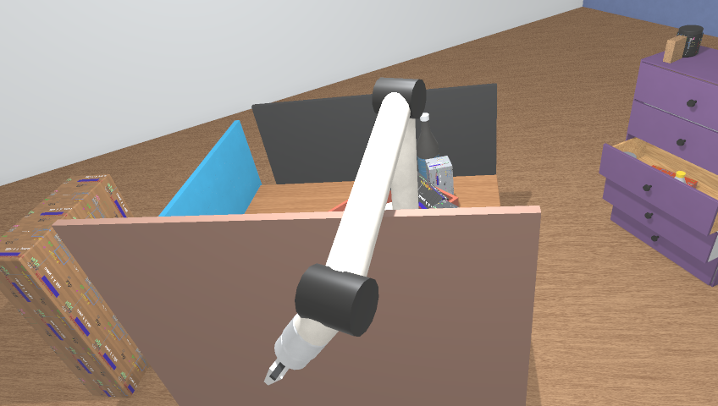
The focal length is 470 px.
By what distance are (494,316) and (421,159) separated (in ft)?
2.597

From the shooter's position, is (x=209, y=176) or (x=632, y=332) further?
(x=632, y=332)

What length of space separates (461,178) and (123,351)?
153.4 centimetres

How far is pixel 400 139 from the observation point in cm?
88.5

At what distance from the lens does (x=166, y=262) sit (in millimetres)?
1002

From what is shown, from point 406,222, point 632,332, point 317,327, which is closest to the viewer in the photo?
point 317,327

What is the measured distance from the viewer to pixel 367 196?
75.8 centimetres

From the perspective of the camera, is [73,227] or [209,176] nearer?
[73,227]

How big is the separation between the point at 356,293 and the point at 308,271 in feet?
0.278

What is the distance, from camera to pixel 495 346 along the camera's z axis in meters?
0.992

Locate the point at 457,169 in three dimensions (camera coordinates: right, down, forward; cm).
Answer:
(41.2, -14.0, 195.5)

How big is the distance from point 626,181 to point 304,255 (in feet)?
5.377

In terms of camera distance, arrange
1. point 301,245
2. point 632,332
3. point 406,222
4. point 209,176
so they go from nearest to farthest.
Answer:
point 406,222 < point 301,245 < point 209,176 < point 632,332

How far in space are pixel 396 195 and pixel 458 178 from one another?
72.9 centimetres

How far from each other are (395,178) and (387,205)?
43.4 centimetres

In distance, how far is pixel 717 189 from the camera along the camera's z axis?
6.149 ft

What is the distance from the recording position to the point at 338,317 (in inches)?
24.35

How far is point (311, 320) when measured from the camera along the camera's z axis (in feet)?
2.149

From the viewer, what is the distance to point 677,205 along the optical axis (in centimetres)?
177.8

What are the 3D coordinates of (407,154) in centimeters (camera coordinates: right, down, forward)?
(10.7, -10.7, 102.8)

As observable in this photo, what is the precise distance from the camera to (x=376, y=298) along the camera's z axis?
67.2 centimetres

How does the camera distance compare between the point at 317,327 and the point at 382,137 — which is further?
the point at 382,137

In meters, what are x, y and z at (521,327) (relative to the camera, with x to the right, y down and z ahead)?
(0.329, 0.252, 0.943)
